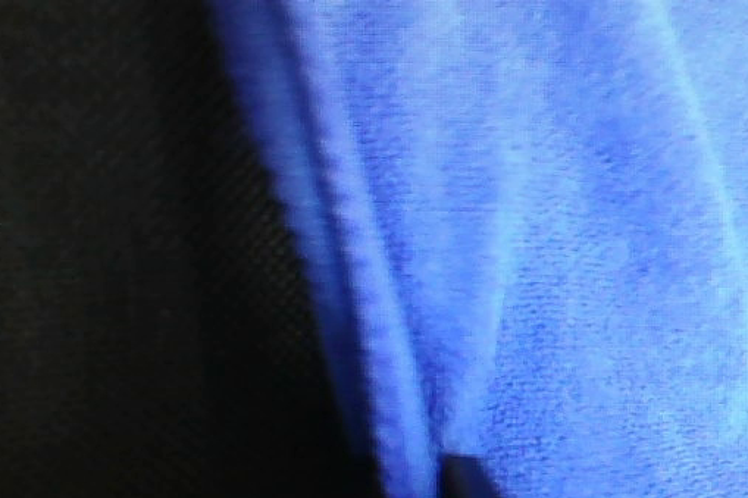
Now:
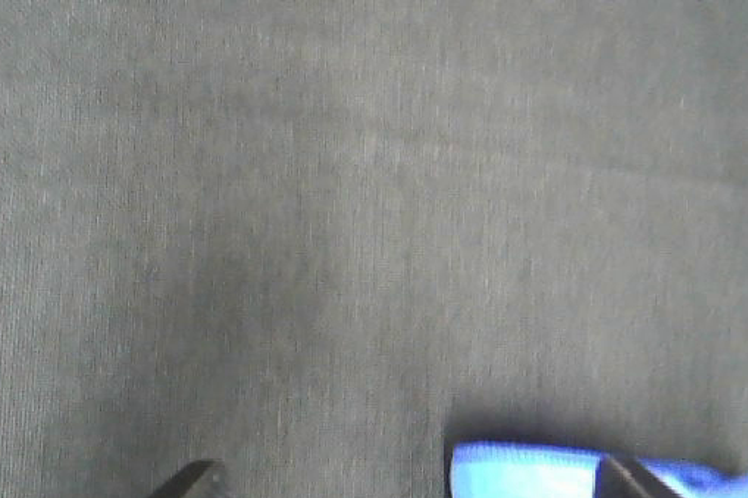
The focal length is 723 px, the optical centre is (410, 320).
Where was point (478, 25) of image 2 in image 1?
out of view
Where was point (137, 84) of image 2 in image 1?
out of view
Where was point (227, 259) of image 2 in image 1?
out of view
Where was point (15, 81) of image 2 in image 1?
out of view
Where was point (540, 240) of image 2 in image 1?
out of view
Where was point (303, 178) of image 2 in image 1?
out of view
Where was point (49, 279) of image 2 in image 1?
out of view
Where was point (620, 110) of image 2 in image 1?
out of view
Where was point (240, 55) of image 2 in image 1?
out of view
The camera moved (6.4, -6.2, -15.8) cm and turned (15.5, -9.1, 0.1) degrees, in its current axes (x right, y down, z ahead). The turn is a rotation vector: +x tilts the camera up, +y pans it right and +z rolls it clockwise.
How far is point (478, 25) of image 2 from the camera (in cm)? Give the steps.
Match in image 1: out of view, so can't triangulate
Estimated depth: about 32.4 cm
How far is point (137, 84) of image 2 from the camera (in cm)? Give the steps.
Match in image 1: out of view, so can't triangulate
Estimated depth: about 26.9 cm
